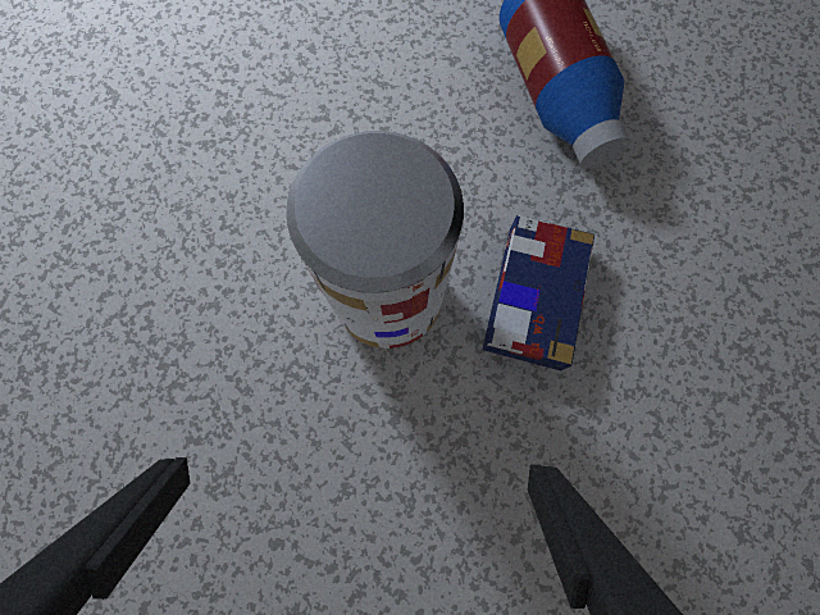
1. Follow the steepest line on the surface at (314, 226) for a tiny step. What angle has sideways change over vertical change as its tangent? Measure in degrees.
about 90°
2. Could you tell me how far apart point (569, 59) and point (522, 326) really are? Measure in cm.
about 16 cm
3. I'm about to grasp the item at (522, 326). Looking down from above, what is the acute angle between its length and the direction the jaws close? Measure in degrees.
about 76°
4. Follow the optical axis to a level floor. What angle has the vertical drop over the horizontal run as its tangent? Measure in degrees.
about 75°
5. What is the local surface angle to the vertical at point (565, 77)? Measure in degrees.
about 52°
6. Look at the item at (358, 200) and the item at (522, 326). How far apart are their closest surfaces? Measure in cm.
about 3 cm
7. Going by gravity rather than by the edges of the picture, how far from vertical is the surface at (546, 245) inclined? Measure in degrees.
about 90°
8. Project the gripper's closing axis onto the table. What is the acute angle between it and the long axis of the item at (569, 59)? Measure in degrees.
about 73°
